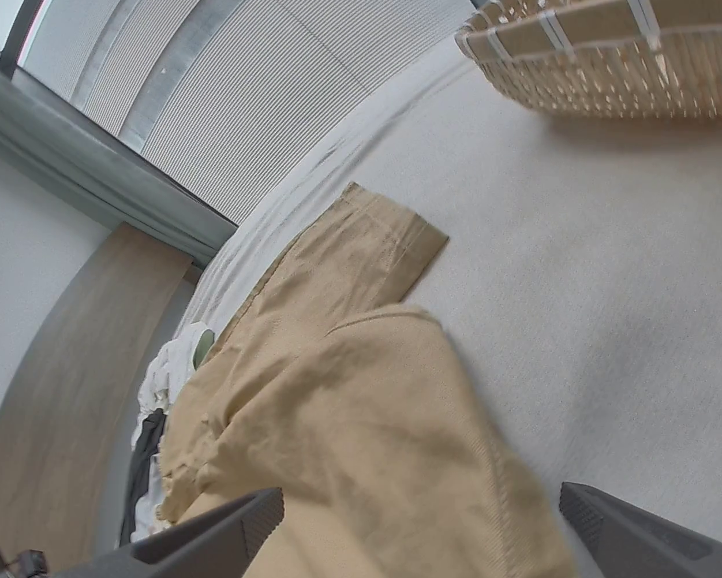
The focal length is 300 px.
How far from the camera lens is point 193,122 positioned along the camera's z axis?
1.119 metres

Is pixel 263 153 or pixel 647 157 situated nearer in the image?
pixel 647 157

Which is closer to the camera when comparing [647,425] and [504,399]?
[647,425]

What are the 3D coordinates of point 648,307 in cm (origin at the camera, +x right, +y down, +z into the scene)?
(8.9, 0.2, 6.7)

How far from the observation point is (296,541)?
0.133 metres

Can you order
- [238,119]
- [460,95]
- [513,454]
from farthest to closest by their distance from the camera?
[238,119] > [460,95] > [513,454]

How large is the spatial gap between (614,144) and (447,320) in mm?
124

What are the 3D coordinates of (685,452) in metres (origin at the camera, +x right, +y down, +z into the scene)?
(0.082, 0.039, 0.040)

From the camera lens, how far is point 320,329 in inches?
8.64

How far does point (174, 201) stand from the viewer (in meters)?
1.206

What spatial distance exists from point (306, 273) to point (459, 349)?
19.8 cm

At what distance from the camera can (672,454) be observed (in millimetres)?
43

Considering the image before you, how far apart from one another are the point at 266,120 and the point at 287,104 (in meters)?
0.101

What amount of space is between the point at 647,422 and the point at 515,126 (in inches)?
8.30

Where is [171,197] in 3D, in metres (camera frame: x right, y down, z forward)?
(-0.811, -0.403, 1.194)

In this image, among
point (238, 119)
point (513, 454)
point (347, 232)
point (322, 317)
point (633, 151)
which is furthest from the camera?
point (238, 119)

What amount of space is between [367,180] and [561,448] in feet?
1.083

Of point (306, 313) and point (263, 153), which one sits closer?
point (306, 313)

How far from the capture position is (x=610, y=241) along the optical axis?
89 millimetres

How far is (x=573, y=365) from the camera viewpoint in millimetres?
79

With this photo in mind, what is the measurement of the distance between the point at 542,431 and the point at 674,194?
0.344ft

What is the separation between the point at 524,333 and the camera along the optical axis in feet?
0.327

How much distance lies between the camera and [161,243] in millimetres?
1311
